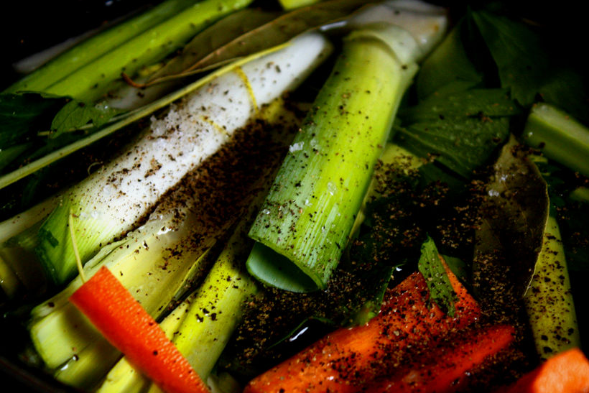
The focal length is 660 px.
### I'd like the distance from the camera to the green vegetable stem at (337, 151). Report lengths in cm. Leave out the unit.
20.3

### I need the width of the green celery stick at (552, 297). Report lengths in cm. Leave out the unit.
1.3

